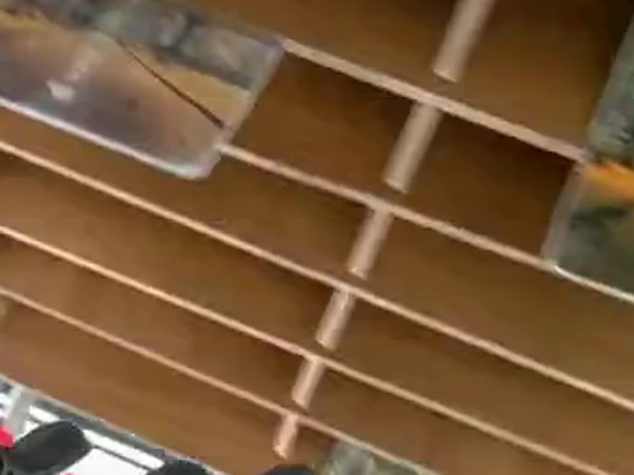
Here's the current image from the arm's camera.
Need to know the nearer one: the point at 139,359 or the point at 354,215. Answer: the point at 354,215
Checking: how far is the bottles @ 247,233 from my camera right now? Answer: not in this picture
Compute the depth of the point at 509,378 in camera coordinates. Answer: 0.205 m
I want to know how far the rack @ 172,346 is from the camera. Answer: 0.221 m
